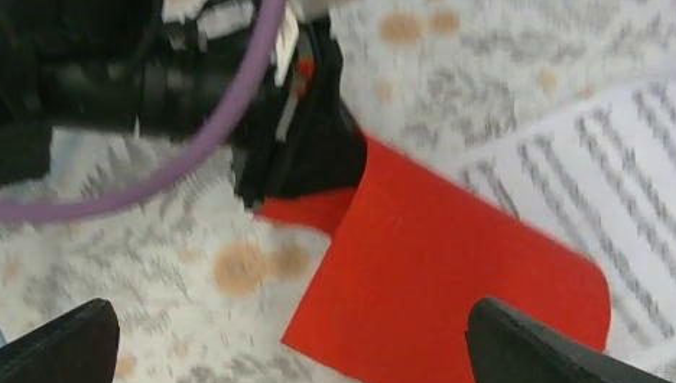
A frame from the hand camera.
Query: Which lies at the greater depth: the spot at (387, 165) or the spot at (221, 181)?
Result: the spot at (221, 181)
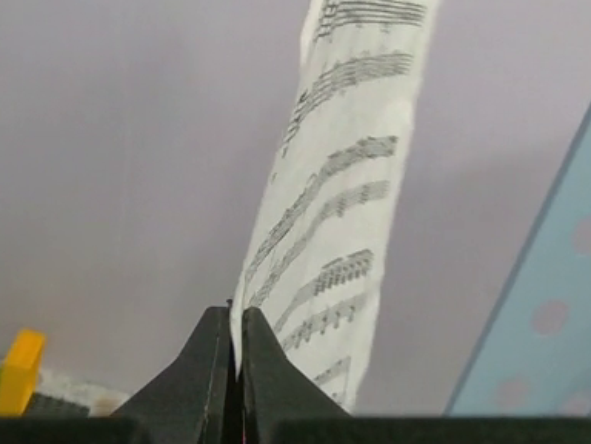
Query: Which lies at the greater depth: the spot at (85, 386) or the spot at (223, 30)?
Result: the spot at (85, 386)
